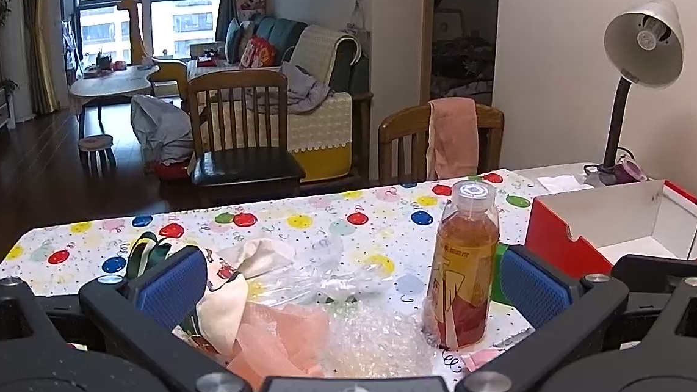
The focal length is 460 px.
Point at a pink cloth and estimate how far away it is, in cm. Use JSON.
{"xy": [451, 140], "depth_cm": 135.8}
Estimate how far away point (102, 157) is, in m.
2.939
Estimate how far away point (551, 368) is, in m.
0.063
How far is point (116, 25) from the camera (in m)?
4.367
